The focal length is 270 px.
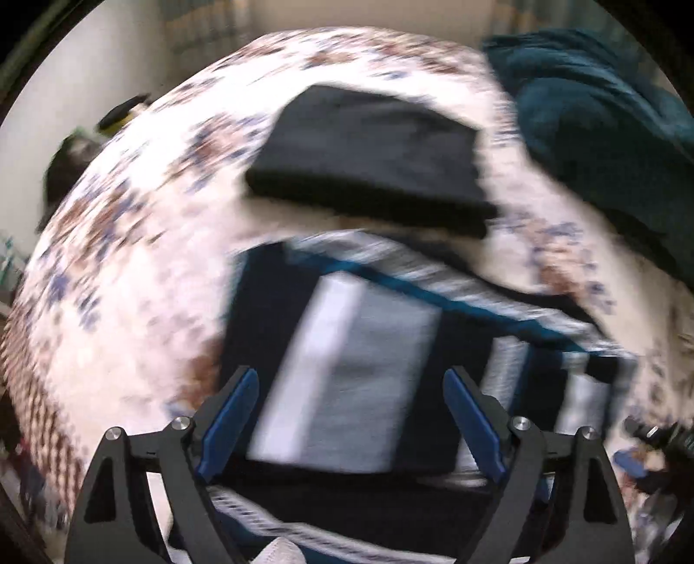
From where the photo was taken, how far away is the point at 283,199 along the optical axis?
281 mm

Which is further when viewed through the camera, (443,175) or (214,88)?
(214,88)

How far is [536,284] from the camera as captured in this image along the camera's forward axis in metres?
0.245

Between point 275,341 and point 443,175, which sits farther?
point 443,175

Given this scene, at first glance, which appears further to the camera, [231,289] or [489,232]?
[489,232]

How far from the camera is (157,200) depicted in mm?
293

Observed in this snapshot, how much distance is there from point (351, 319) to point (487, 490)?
0.621 ft

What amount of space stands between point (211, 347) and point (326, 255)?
137 mm

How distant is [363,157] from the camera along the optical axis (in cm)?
25.8

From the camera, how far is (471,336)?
0.210 metres

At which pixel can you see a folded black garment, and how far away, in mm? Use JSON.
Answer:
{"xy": [372, 164], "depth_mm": 254}

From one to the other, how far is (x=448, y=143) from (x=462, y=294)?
0.212 m

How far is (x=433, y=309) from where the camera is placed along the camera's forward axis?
8.57 inches

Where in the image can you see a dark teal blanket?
(607,130)

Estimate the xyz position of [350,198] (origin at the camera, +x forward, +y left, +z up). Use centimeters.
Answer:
(26.5, -0.2, 9.9)

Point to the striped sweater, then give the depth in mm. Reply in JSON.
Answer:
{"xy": [372, 347], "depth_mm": 201}

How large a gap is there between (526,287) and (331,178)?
239 millimetres

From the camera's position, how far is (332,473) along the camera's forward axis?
0.161 metres

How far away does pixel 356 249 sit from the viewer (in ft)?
0.776

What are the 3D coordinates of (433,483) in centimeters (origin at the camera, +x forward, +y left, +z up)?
(15.7, -6.4, -14.5)
